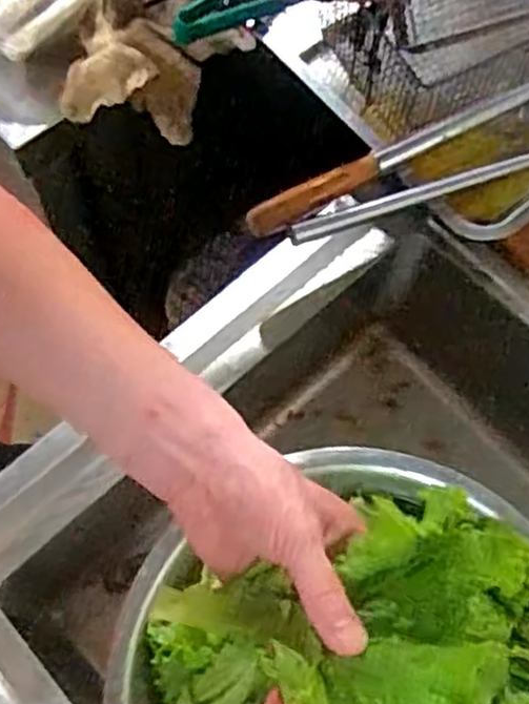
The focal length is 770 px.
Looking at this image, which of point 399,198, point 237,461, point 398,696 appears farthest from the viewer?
point 399,198

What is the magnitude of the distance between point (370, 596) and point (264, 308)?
36.1cm

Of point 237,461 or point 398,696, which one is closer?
point 398,696

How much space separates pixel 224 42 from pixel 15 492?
1.512ft

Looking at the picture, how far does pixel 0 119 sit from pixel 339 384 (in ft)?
1.507

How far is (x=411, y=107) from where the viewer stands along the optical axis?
2.402 ft

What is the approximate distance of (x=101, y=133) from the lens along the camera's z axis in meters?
0.745

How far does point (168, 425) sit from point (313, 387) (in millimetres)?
503

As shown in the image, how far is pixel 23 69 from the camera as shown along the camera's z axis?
2.424ft

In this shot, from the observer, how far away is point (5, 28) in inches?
26.62

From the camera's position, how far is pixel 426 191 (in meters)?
0.665

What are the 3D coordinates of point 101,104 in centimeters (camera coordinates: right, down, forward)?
(-15.4, -23.0, 72.1)

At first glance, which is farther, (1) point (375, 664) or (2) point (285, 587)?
(2) point (285, 587)

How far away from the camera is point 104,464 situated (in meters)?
0.628

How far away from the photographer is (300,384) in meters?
0.916

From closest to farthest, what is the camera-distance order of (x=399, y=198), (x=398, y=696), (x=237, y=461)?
(x=398, y=696), (x=237, y=461), (x=399, y=198)

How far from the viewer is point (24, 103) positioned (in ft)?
2.433

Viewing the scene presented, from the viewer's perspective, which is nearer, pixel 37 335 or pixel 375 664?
pixel 375 664

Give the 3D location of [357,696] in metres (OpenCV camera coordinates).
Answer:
(0.043, 0.166, 0.367)

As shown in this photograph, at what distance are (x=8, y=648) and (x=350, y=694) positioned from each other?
0.324 m

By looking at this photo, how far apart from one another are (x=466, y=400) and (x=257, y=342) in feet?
0.933

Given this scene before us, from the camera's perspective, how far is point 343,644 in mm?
368

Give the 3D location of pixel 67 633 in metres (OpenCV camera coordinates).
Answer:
(-0.198, 0.283, 0.746)
